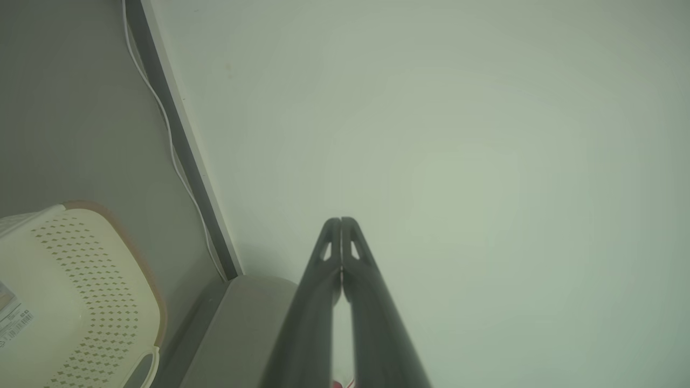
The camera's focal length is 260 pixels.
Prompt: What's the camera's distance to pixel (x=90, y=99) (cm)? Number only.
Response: 50.3

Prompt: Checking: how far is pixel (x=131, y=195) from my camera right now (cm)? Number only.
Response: 59.5

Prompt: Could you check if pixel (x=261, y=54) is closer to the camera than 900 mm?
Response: Yes

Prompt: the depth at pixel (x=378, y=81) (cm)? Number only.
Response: 62.6

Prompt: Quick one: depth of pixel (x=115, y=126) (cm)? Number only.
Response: 55.9

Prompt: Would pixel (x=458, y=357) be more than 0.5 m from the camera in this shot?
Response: Yes

